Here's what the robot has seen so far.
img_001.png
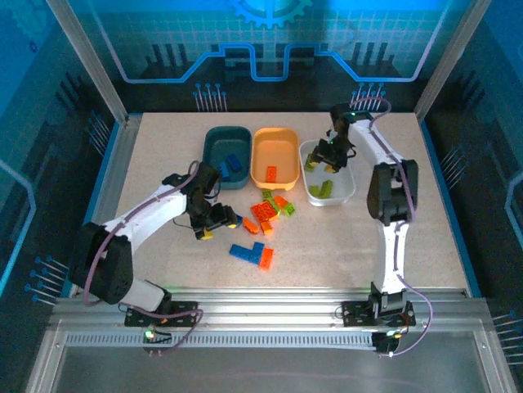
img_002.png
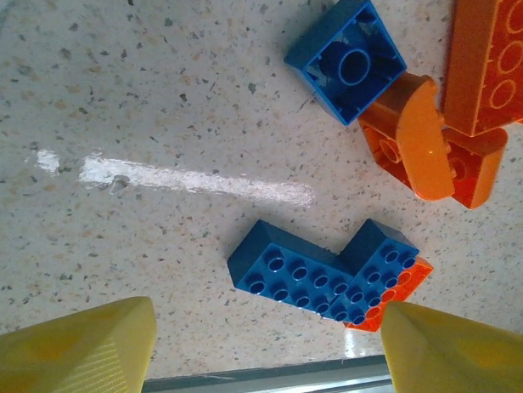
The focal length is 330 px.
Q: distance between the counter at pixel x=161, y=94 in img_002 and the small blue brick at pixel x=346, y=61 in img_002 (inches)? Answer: Approx. 2.8 inches
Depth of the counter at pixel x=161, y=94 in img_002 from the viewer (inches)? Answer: Approx. 5.0 inches
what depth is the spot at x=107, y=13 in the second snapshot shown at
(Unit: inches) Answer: Approx. 4.3 inches
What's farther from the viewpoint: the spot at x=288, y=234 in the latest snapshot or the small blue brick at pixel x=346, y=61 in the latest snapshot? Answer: The spot at x=288, y=234 in the latest snapshot
